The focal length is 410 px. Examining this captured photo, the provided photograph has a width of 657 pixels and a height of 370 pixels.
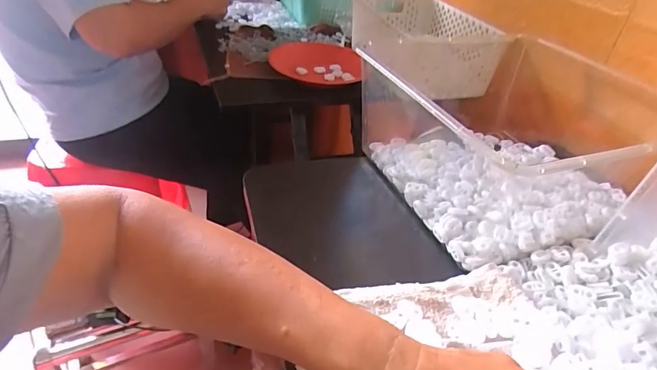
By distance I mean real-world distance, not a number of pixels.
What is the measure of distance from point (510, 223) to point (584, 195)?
134mm

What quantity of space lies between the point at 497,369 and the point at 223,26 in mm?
914

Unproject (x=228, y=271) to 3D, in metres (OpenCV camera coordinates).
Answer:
(-0.065, 0.056, 0.269)

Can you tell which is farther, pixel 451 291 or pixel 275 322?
pixel 451 291

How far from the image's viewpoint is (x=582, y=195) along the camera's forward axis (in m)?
0.498

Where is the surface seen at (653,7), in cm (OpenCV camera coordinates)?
(40.7, -22.2, 51.6)

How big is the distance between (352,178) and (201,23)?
624 mm

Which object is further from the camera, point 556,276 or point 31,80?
point 31,80

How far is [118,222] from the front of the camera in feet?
0.924

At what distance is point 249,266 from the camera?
10.70 inches

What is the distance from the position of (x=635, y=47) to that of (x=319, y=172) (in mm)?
448

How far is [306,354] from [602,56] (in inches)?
23.68

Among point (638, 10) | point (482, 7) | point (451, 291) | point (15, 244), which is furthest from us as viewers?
point (482, 7)

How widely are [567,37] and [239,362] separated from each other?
988 millimetres

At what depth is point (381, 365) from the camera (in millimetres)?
231

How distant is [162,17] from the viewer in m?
0.676

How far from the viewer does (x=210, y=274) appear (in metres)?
0.274

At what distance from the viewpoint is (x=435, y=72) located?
0.728 m

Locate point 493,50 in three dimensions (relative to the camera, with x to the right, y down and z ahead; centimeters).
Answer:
(28.4, -23.1, 71.2)

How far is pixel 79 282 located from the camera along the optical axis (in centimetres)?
27.4

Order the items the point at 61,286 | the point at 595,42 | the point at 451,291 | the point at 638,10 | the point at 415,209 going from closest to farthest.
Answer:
the point at 61,286, the point at 451,291, the point at 415,209, the point at 638,10, the point at 595,42

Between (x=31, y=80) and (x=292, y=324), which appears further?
(x=31, y=80)

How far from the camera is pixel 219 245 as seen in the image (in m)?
0.284
